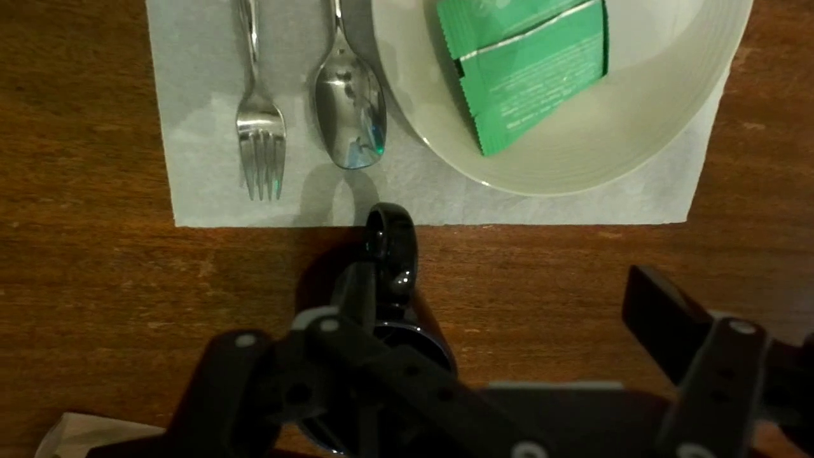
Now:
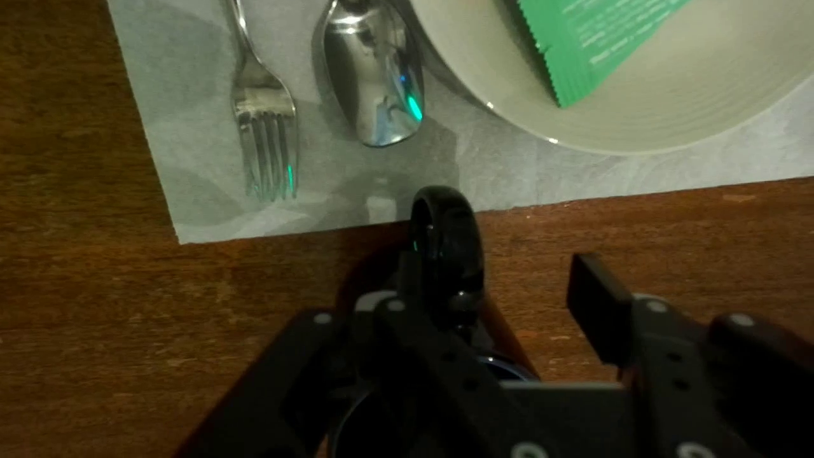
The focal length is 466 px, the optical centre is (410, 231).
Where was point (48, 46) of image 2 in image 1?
[94, 59]
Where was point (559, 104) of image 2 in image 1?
[483, 153]
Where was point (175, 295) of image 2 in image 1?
[164, 268]
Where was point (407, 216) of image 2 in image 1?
[363, 223]
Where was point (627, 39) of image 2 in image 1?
[533, 114]
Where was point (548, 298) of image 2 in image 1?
[465, 298]
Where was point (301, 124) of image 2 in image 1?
[288, 143]
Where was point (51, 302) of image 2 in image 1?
[55, 264]
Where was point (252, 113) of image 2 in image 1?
[251, 131]
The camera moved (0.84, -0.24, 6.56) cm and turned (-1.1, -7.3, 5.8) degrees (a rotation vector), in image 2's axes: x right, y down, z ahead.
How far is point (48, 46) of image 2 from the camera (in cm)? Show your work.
In image 1: (94, 59)
Lens distortion: small
Corrected for the turn = (94, 59) rotated by (1.1, 7.3, -5.8) degrees = (158, 90)
Disparity in x = 158 - 48 = 110 px
Pixels from centre = 158 - 410 = -252 px
Depth = (focal length * move right - pixels from centre * move ahead) / disparity = (466 * 0.84 - (-252) * 6.56) / 110 = (391.44 - (-1653.12)) / 110 = 2044.56 / 110 = 18.6 cm
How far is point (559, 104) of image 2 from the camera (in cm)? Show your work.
In image 1: (483, 153)
Lens distortion: small
Corrected for the turn = (483, 153) rotated by (1.1, 7.3, -5.8) degrees = (537, 131)
Disparity in y = 131 - 104 = 27 px
Pixels from centre = 131 - 231 = -100 px
Depth = (focal length * move down - pixels from centre * move ahead) / disparity = (466 * (-0.24) - (-100) * 6.56) / 27 = (-111.84 - (-656)) / 27 = 544.16 / 27 = 20.2 cm
